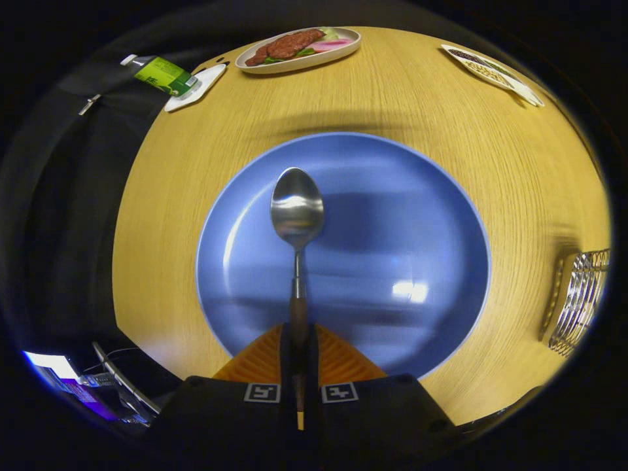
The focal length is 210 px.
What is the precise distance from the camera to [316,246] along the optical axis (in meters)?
0.147

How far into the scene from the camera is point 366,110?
6.13 inches

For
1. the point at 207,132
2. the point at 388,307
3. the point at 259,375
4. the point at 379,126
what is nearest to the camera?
the point at 259,375

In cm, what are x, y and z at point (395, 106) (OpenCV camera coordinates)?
(7.5, -13.3, 14.8)

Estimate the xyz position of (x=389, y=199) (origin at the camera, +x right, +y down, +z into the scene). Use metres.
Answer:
(0.050, -0.028, 0.134)

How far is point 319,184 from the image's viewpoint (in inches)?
5.94

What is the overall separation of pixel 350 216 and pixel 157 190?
0.256 meters

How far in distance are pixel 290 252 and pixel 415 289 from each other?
0.294 feet

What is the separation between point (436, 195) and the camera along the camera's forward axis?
0.120m

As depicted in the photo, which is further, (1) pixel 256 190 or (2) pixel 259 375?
(1) pixel 256 190

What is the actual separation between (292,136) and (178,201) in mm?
149

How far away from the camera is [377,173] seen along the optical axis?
13.8 centimetres

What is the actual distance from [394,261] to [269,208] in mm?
99

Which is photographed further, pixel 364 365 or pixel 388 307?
pixel 388 307

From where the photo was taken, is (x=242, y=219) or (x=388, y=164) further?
(x=242, y=219)

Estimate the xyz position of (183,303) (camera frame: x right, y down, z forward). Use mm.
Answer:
(-132, 79, 179)

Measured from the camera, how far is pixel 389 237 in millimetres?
132

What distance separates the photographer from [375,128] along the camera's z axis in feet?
0.495

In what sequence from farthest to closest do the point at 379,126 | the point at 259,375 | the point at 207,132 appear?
1. the point at 207,132
2. the point at 379,126
3. the point at 259,375

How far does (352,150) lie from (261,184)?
7.4 cm

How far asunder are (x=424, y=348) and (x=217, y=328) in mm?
144

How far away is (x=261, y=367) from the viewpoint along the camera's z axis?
8.2cm

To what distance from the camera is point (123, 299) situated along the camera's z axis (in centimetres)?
22.1
